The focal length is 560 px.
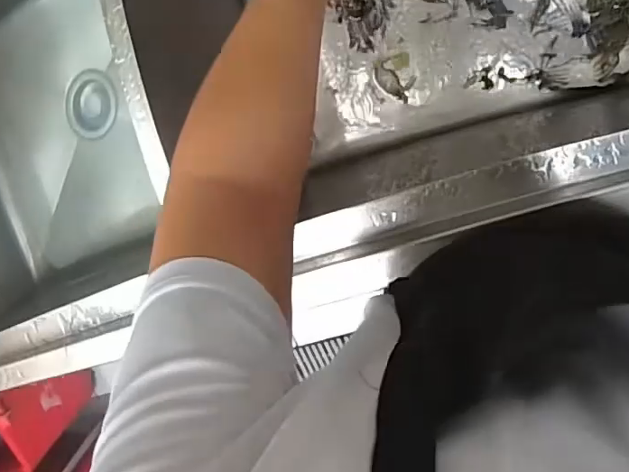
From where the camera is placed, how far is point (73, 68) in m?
0.870

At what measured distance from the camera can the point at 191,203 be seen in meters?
0.317

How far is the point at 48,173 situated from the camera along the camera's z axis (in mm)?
927

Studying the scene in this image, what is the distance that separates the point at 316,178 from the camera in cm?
91.4

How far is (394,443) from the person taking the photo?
19.0 centimetres

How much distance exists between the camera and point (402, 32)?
2.589ft

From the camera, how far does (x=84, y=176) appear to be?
2.997ft

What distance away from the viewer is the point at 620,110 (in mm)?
711

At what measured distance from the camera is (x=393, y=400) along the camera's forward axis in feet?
0.698
